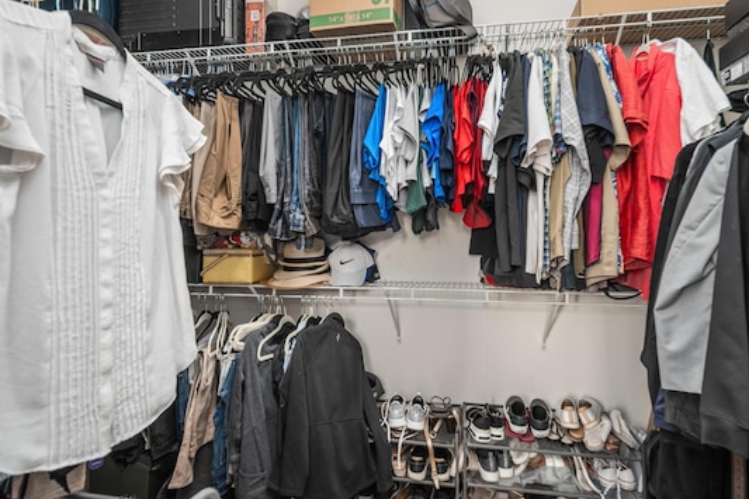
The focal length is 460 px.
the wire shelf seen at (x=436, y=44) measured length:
8.1 ft.
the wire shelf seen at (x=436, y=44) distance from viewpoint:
6.3 ft.
